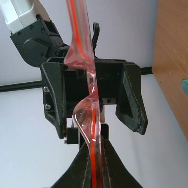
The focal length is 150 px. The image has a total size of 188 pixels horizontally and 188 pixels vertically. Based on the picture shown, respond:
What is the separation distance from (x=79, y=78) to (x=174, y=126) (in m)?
0.51

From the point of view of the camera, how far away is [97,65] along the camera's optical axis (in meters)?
0.17

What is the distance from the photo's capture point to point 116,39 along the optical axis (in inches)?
28.54

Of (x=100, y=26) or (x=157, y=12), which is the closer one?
(x=157, y=12)

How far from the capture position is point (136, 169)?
1.531 ft

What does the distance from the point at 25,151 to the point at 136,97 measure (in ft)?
1.86

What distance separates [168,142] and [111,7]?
567 mm

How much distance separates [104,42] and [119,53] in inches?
3.82

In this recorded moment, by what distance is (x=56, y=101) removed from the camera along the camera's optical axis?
0.405 ft

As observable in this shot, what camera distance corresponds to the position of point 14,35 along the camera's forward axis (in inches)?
9.11

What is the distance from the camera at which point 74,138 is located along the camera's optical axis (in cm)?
20.9

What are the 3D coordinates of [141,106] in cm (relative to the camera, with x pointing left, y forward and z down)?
(-4.1, 13.2, 1.1)

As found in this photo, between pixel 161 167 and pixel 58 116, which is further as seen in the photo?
pixel 161 167

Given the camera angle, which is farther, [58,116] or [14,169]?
[14,169]

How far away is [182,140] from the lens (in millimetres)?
512

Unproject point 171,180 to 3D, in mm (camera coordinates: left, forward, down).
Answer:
(-221, 429, 245)

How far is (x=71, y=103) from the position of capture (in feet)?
0.62
